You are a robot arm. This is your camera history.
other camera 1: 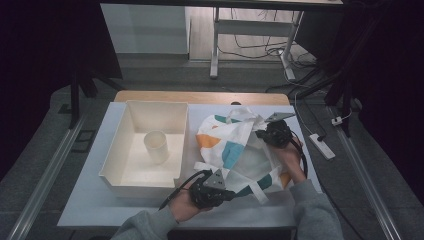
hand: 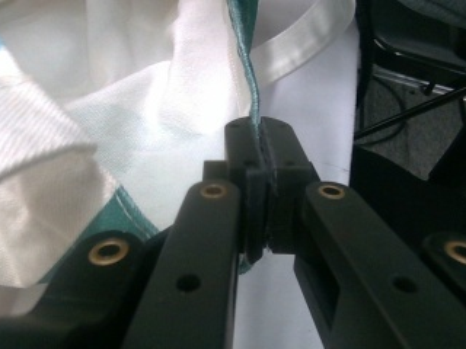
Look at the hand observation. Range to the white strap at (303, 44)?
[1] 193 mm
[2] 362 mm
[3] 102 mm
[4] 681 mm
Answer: [1] 193 mm
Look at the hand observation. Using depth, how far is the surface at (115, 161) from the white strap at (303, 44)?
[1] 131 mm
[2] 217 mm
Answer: [1] 131 mm
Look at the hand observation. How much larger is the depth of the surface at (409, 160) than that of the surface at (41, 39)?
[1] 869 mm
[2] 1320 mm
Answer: [1] 869 mm
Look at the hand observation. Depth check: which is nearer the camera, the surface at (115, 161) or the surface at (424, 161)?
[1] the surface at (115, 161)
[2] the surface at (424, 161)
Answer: [1] the surface at (115, 161)
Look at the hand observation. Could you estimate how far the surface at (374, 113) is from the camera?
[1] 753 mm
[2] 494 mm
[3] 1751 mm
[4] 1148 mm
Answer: [4] 1148 mm
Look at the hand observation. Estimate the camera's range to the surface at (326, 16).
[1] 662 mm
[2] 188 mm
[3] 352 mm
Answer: [2] 188 mm
